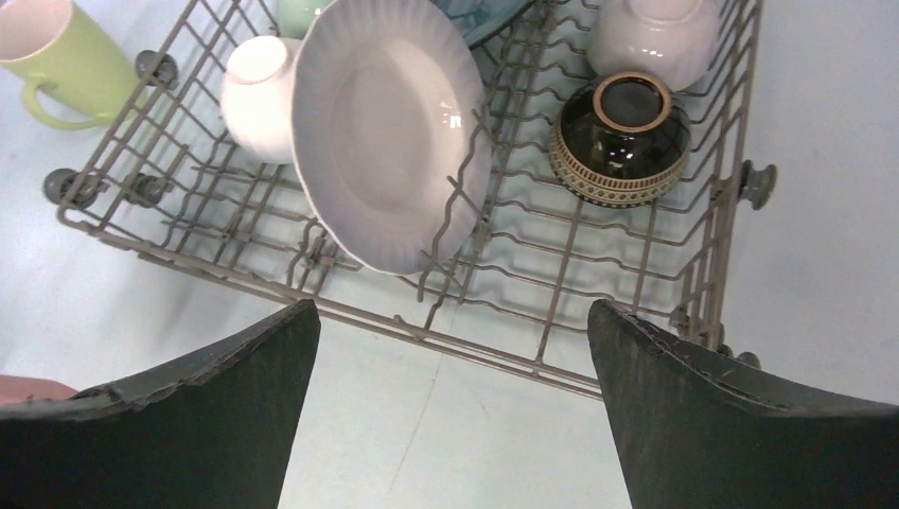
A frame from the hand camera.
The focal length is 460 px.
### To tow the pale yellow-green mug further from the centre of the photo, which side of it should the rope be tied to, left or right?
left

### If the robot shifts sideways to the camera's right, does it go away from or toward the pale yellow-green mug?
away from

